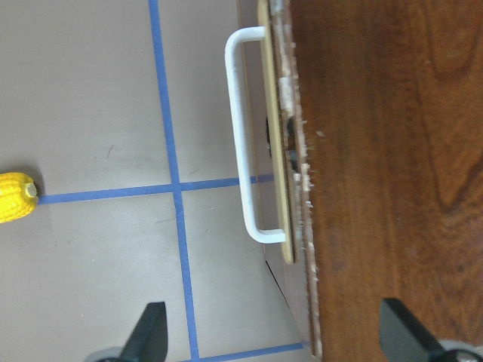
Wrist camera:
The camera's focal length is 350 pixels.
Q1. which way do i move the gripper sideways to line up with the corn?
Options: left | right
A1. left

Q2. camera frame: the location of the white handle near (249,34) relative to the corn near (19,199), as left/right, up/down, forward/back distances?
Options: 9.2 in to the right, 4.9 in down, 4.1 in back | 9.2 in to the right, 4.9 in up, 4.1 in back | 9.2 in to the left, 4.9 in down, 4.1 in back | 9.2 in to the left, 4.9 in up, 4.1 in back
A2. 9.2 in to the right, 4.9 in up, 4.1 in back

